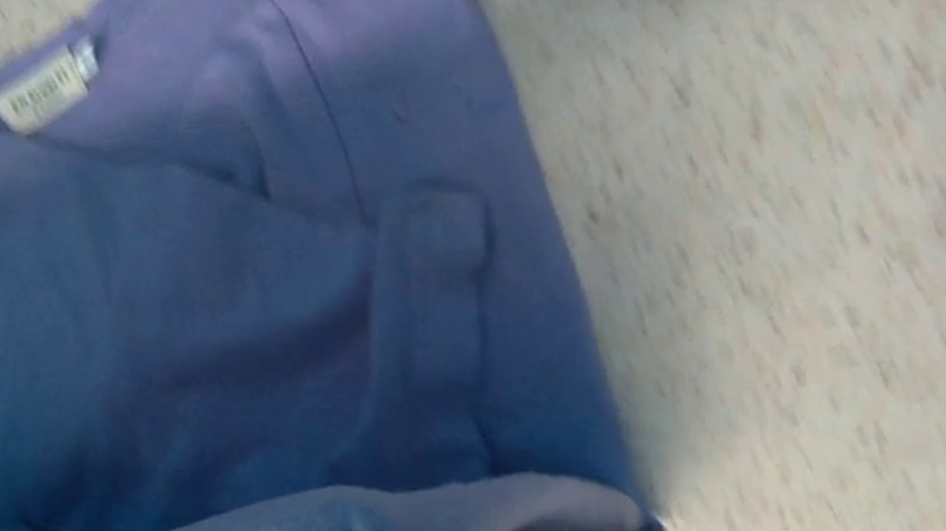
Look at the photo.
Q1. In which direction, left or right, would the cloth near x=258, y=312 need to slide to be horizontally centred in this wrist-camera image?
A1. right

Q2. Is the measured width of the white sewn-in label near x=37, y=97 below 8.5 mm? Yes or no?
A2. no

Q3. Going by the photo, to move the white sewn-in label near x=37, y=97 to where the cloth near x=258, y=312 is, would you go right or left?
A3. right

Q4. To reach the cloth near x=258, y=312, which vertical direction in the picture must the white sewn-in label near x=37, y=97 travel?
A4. down

